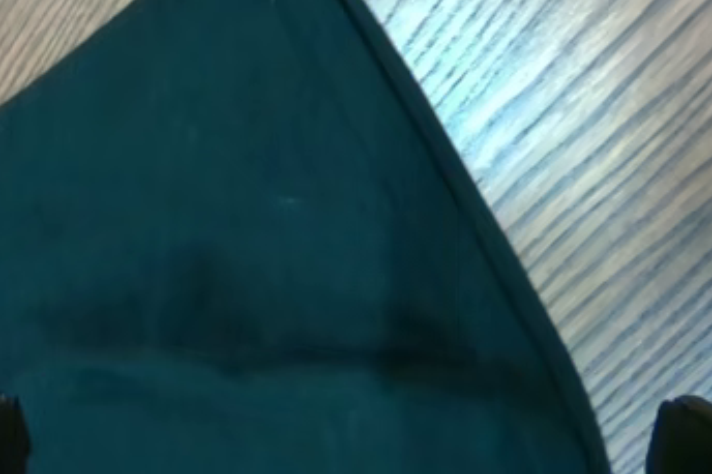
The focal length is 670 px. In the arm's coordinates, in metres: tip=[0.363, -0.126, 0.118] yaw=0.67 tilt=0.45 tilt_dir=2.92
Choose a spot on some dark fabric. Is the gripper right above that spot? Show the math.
Dark fabric: at (193, 255)
Going straight down, the gripper lands at: (455, 261)
Gap right in the image ≈ -0.096 m
Gap up in the image ≈ -0.005 m
Image right, in the arm's axes = (cos(yaw), sin(yaw)) = (cos(0.67), sin(0.67)) = (0.784, 0.621)
Image up, in the arm's axes = (-sin(yaw), cos(yaw)) = (-0.621, 0.784)
Move = gap right · image right + gap up · image up = -0.096 · (0.784, 0.621) + (-0.005) · (-0.621, 0.784) = (-0.072, -0.064) m
Target = tip + move = (0.363, -0.126) + (-0.072, -0.064) = (0.291, -0.190) m
Distance to move = √((-0.072)² + (-0.064)²) = 0.096 m
Lined up (within 0.02 m)? 0.096 ≥ 0.02, so no
